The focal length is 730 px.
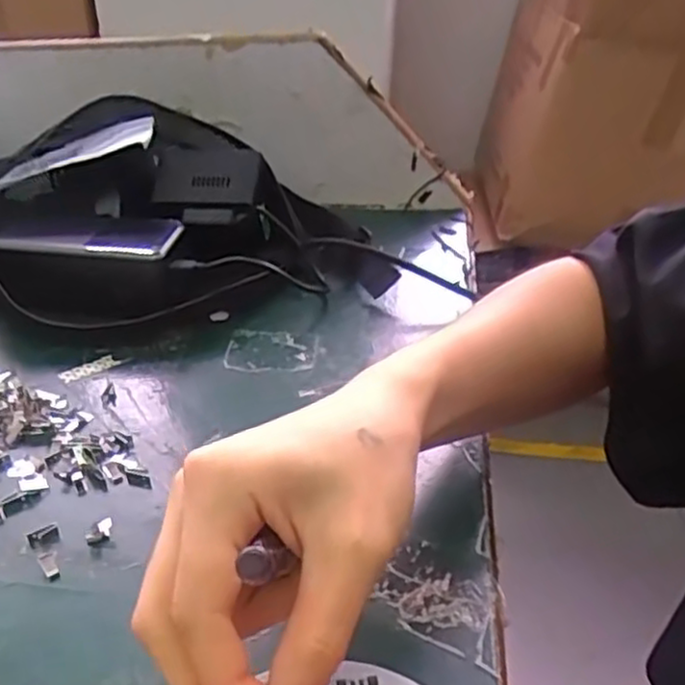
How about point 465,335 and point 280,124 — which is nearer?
point 465,335

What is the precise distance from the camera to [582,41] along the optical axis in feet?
4.068

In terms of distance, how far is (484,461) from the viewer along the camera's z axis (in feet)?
1.217

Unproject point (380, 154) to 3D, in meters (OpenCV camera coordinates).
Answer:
(0.026, -0.150, 0.622)

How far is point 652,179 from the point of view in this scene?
139.7cm

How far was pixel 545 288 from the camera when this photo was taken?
359mm

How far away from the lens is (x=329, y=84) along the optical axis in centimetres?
59.6

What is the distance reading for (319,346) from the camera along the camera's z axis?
45.9 cm

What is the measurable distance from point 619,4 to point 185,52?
87.3 centimetres

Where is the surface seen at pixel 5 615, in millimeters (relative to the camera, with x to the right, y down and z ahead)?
(-143, 116, 285)

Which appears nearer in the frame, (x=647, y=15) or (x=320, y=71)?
(x=320, y=71)

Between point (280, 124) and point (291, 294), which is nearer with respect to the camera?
point (291, 294)

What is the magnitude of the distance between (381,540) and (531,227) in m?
1.269

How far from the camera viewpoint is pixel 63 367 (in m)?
0.441

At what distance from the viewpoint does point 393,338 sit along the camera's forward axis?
1.562 feet

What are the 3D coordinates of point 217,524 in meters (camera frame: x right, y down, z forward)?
(-0.036, 0.052, 0.201)

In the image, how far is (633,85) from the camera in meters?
1.275

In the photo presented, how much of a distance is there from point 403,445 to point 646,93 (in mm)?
1220

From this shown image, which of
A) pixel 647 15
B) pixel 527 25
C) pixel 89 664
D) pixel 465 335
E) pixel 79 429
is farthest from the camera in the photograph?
pixel 527 25

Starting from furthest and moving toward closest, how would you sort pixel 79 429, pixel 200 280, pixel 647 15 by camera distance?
1. pixel 647 15
2. pixel 200 280
3. pixel 79 429

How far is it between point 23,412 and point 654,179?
4.185ft

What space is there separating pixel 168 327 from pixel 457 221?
267mm

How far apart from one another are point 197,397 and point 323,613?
234mm
